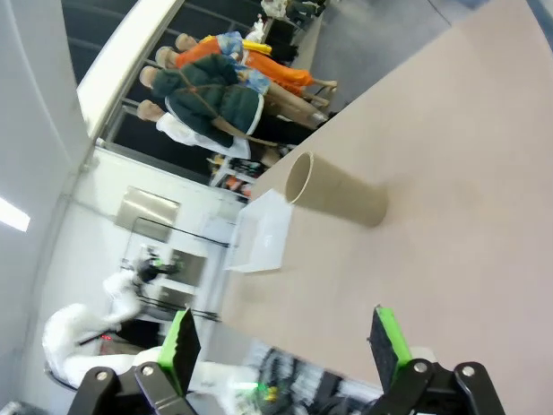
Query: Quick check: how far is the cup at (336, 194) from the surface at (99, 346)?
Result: 429.0 centimetres
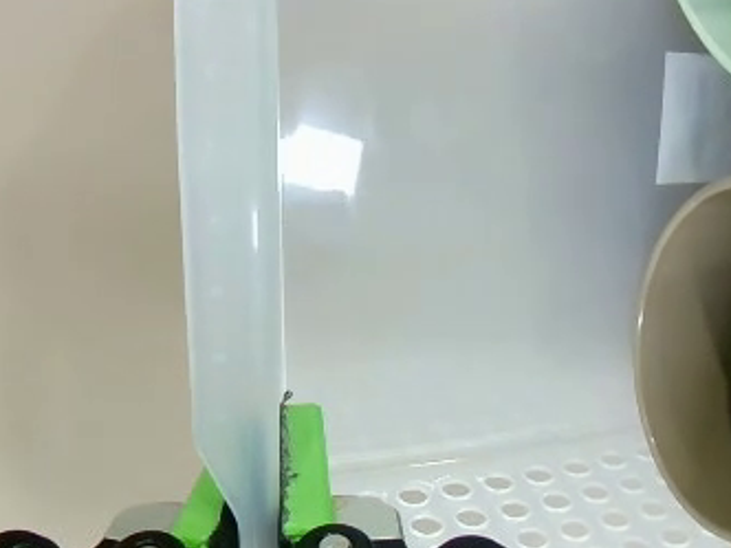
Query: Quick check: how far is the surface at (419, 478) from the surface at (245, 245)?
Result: 14.6 centimetres
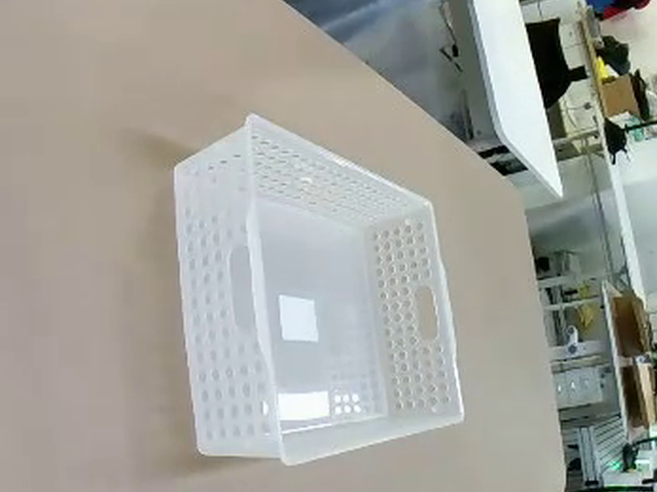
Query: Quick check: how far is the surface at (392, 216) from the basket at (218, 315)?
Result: 28.9 centimetres
